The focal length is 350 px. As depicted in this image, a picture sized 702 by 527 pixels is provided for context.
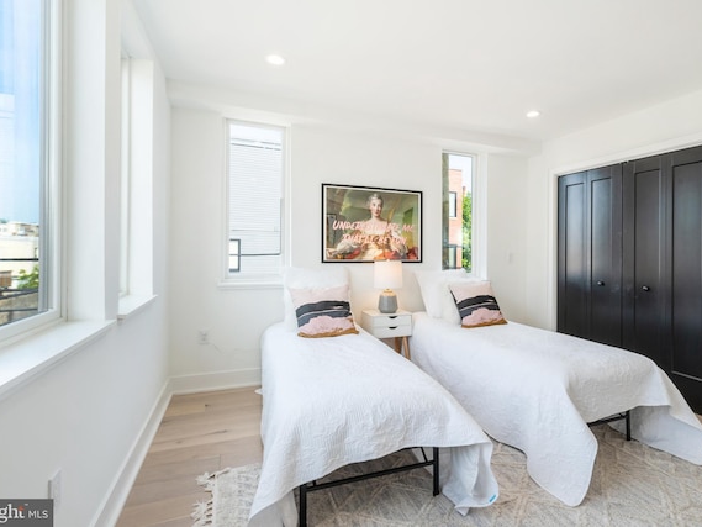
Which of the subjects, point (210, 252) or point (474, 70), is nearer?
point (474, 70)

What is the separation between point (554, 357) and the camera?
83.7 inches

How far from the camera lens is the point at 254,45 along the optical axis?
2261mm

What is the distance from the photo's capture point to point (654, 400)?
2024 mm

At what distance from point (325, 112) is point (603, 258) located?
9.86 feet

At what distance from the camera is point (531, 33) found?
2038 millimetres

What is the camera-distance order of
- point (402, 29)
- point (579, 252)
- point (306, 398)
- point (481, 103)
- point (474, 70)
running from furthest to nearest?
point (579, 252) → point (481, 103) → point (474, 70) → point (402, 29) → point (306, 398)

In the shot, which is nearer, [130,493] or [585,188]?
[130,493]

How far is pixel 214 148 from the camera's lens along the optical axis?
3.10 m

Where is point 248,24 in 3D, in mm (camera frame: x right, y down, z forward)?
(-592, -1391, 2061)

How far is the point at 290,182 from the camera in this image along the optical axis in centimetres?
330

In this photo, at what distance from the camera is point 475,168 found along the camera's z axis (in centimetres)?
406

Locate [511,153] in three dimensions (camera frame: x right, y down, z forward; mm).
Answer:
(1847, -1262, 3969)

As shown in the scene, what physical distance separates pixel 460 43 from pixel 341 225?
1789 millimetres

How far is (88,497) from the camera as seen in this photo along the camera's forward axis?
139 centimetres

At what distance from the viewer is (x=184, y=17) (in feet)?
6.69

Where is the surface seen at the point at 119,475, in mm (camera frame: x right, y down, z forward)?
(-1105, 1013, 1715)

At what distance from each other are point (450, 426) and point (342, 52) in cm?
230

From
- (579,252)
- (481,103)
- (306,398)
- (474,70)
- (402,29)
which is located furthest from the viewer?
(579,252)

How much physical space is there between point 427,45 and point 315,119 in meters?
1.23

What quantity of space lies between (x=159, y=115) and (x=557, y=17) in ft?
8.45

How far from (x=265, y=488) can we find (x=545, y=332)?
7.69ft

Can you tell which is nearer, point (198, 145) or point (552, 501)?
point (552, 501)
